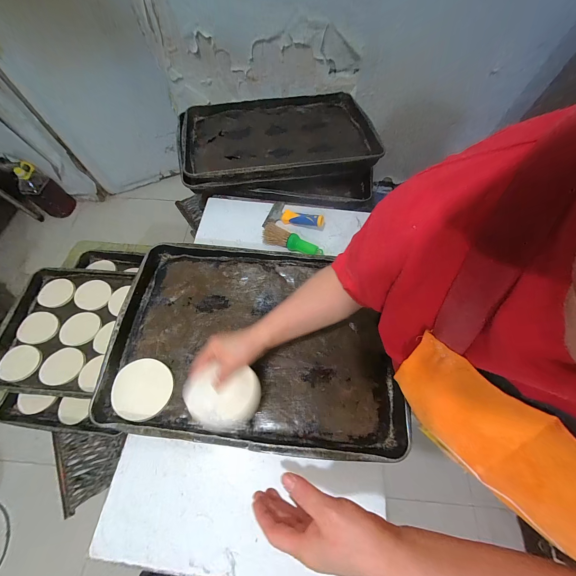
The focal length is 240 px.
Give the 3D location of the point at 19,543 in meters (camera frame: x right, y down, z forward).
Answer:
(-1.081, 1.031, 0.987)

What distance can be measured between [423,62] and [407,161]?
0.351 meters

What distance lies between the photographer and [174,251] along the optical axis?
599mm

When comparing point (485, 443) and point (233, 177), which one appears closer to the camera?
point (485, 443)

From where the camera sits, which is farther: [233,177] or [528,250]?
[233,177]

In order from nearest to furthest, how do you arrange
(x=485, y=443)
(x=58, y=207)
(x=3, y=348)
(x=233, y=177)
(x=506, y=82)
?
(x=485, y=443)
(x=233, y=177)
(x=3, y=348)
(x=506, y=82)
(x=58, y=207)

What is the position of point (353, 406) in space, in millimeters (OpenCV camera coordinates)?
(131, 235, 488)

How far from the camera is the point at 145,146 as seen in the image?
4.106 ft

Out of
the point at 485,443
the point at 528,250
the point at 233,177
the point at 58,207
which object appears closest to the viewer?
the point at 528,250

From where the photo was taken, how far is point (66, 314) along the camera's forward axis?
79.3 centimetres

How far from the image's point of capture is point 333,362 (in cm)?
52.8

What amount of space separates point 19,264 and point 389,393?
1.862 meters

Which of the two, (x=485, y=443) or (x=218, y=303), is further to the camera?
(x=218, y=303)

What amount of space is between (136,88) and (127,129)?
226 mm

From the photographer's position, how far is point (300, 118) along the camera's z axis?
0.768 m

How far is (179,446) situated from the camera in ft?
1.518

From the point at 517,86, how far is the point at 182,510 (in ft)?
5.252

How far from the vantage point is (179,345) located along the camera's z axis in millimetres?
536

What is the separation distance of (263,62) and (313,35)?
6.36 inches

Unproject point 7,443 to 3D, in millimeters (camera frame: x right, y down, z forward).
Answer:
(-1258, 700, 1100)

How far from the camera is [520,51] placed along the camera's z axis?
82.3 cm

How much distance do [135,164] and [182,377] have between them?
1.319 m

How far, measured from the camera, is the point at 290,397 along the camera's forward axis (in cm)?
49.4
